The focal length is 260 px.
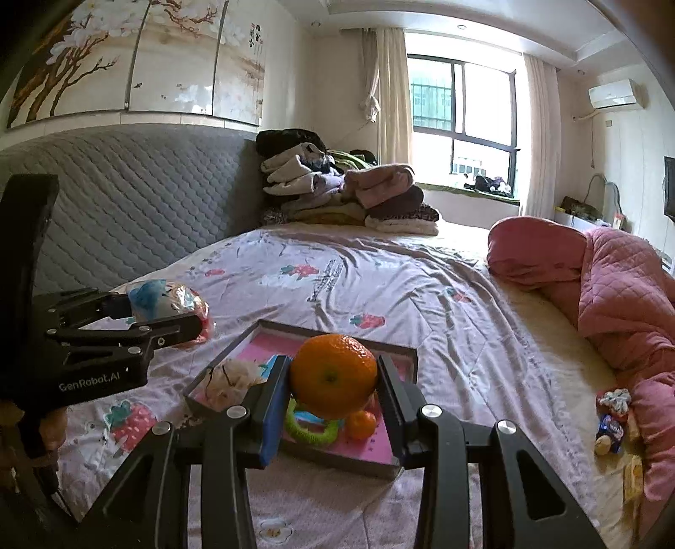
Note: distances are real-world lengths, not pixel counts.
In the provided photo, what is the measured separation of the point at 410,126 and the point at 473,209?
3.706 feet

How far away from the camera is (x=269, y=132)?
132.5 centimetres

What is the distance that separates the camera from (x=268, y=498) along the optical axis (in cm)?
20.7

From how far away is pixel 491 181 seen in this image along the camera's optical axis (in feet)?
8.167

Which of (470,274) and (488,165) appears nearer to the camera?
(470,274)

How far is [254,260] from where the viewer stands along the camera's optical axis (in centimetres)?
81.3

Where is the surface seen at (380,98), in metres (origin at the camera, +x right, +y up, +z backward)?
(0.469, 2.038, -2.088)

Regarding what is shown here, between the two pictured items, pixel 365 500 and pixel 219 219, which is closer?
pixel 365 500

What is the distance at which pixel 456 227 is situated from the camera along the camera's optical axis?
56.47 inches

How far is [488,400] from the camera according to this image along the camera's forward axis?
32.6 centimetres

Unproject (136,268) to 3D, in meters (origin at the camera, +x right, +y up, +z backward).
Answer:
(-0.680, 0.093, -0.697)

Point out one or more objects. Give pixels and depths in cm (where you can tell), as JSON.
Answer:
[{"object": "orange", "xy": [333, 373], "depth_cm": 10.1}, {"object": "cream plush", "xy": [230, 379], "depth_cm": 32.4}, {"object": "green ring", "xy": [310, 426]}, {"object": "tray", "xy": [404, 350], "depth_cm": 41.7}]

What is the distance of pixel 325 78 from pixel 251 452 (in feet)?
10.791

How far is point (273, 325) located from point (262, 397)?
41.4 centimetres

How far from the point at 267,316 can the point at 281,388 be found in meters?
0.469

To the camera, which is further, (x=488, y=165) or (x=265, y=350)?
(x=488, y=165)

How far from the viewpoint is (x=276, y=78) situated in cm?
161.4

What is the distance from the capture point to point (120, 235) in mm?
618
